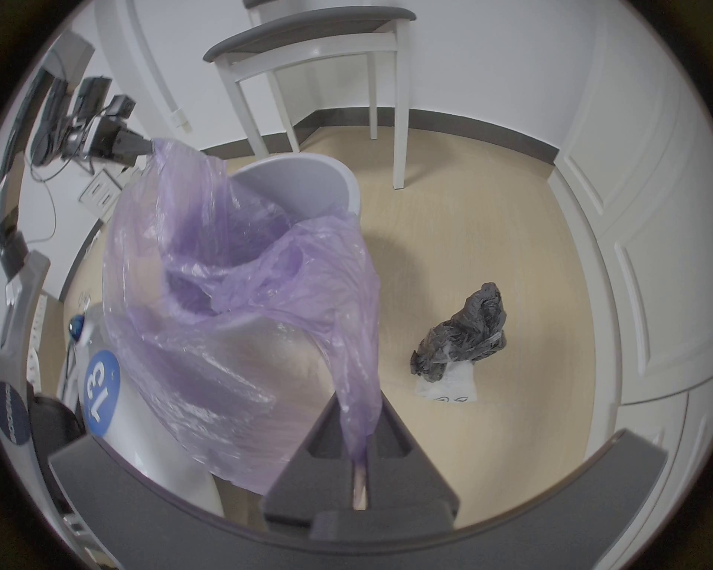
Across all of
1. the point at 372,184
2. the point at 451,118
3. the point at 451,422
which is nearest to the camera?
the point at 451,422

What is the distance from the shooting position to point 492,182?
50.8 centimetres

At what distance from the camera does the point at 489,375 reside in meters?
0.283

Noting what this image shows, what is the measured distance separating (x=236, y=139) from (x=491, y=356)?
1.220 metres

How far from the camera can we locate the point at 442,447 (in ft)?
0.791

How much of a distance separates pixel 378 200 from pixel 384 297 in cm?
28.5

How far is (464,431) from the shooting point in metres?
0.248

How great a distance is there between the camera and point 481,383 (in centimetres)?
28.0

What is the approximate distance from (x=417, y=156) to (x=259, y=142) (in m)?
0.525

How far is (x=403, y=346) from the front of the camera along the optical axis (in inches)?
12.88

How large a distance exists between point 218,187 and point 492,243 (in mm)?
537

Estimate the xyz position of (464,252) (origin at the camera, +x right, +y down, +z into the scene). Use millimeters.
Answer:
(246, -74, 400)

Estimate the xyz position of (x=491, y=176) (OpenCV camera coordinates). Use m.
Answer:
(0.464, -0.373, 0.523)

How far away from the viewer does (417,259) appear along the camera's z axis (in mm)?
402

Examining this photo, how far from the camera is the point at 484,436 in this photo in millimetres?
237

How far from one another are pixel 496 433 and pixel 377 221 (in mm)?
516

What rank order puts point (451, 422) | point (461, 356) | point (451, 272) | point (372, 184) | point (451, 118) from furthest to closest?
point (451, 118) > point (372, 184) > point (451, 272) > point (451, 422) > point (461, 356)

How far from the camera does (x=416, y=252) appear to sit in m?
0.411

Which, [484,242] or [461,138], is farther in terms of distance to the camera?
[461,138]

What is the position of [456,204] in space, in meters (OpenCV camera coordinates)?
(0.276, -0.223, 0.470)

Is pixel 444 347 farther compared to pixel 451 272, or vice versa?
pixel 451 272

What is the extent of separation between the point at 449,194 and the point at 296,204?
17.59 inches
